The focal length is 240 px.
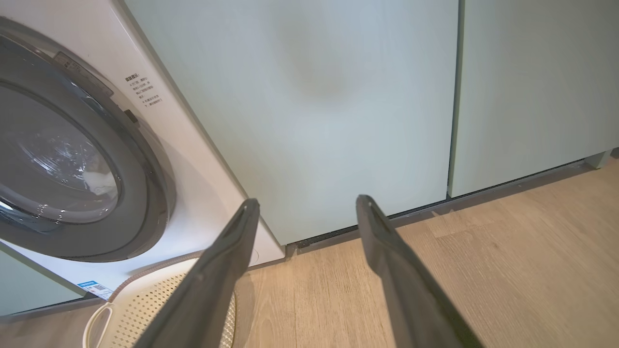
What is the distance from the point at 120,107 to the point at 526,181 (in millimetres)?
898

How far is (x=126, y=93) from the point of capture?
338mm

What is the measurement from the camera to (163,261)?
0.593 meters

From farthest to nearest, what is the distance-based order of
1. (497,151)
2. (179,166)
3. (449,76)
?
(497,151)
(179,166)
(449,76)

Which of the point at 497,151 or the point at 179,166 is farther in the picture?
the point at 497,151

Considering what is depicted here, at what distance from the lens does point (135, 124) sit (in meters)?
0.355

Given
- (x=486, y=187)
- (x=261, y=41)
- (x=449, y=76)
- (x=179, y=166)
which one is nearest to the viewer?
(x=261, y=41)

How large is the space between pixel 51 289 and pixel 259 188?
0.732 m

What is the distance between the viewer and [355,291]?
53.7 centimetres

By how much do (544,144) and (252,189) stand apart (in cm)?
61.9

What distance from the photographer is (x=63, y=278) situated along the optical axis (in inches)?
25.29

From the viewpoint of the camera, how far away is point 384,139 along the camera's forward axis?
434 millimetres

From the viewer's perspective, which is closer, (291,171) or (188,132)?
(188,132)

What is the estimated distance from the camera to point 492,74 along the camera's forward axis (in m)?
0.379

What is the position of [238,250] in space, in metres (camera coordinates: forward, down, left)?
(0.082, 0.026, 0.024)

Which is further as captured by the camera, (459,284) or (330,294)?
(330,294)

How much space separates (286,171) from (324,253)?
296 mm

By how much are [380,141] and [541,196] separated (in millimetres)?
484

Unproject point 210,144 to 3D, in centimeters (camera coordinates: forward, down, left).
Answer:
(41.2, -5.0, 16.9)

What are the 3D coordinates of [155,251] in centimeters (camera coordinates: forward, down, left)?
(56.6, 18.7, 36.7)

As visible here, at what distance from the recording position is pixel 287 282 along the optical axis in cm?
60.4

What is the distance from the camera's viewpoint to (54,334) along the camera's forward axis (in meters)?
0.736

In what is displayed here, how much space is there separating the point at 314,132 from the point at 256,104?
10.6 centimetres
